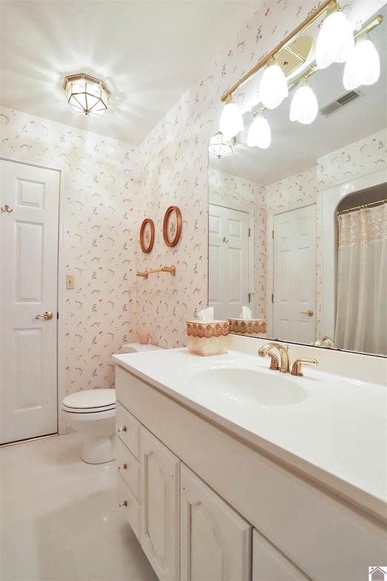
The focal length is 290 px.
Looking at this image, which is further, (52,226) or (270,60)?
(52,226)

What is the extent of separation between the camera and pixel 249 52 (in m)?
1.42

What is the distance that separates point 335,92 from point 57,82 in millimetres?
1722

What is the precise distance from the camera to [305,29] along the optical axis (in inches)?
43.6

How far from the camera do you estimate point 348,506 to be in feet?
1.43

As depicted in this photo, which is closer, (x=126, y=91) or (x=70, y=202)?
(x=126, y=91)

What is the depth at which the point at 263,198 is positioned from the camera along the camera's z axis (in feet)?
4.47

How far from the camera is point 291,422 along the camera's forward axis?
24.4 inches

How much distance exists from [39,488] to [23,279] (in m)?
1.38

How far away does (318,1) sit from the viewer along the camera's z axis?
109 centimetres

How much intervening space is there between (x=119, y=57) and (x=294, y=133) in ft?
3.87

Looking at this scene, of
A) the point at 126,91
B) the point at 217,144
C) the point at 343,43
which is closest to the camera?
the point at 343,43

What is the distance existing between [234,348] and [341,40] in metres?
1.28

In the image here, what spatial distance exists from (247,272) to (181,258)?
0.62 metres

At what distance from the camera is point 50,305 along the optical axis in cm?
228

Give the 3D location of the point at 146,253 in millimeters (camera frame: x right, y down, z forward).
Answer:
(-393, -312, 2432)

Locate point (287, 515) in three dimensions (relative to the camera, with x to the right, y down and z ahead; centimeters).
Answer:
(17, 40, 52)

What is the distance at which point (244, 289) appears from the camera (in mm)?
1469

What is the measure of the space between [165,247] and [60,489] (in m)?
1.62

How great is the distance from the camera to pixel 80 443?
2145 millimetres

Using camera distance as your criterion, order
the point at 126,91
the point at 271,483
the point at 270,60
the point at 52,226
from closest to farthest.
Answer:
the point at 271,483 → the point at 270,60 → the point at 126,91 → the point at 52,226

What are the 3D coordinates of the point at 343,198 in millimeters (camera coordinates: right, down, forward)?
(542, -333, 1046)

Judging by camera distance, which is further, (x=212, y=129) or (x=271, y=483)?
(x=212, y=129)
